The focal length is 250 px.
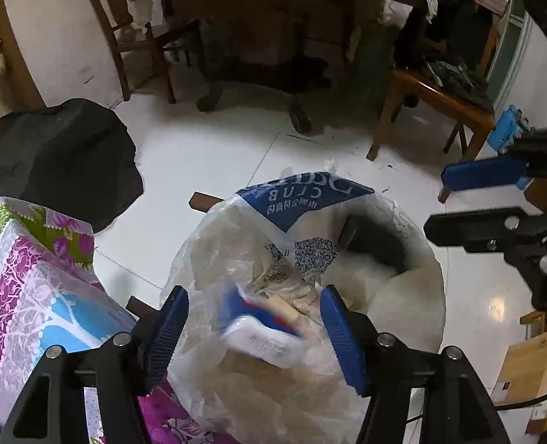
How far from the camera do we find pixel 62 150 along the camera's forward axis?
0.696 meters

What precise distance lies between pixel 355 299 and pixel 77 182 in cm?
98.9

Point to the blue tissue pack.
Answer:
[264,338]

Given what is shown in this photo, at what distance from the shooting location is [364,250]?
0.920 ft

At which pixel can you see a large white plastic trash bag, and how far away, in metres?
[411, 313], 0.202 metres

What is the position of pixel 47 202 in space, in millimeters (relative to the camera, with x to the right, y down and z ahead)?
(-792, -73, 615)

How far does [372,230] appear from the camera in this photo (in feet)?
0.824

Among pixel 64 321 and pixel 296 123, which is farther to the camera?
pixel 296 123

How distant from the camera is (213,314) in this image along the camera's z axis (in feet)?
0.684

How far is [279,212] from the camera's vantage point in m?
0.258

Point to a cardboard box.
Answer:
[530,366]

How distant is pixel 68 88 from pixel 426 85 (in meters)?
1.643

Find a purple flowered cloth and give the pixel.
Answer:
[18, 280]

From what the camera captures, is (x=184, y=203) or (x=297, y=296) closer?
(x=297, y=296)

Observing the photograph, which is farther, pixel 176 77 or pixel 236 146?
pixel 176 77

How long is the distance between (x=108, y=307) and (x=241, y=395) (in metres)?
0.213

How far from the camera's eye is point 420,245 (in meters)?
0.207

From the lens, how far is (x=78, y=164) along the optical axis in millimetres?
763

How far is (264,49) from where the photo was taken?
36.68 inches

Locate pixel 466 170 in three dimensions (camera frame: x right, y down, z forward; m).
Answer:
(0.116, -0.030, 0.115)

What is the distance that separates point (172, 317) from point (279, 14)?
76.9 cm
